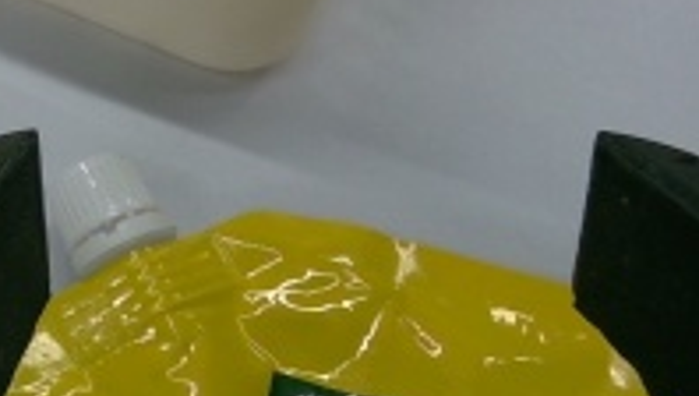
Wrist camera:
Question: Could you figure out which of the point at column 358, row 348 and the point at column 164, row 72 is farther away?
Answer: The point at column 164, row 72.

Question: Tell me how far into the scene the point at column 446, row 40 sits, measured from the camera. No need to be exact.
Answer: Approximately 22 cm.

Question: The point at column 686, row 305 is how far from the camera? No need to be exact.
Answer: Approximately 9 cm.

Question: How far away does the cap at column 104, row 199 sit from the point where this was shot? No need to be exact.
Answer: Approximately 14 cm.

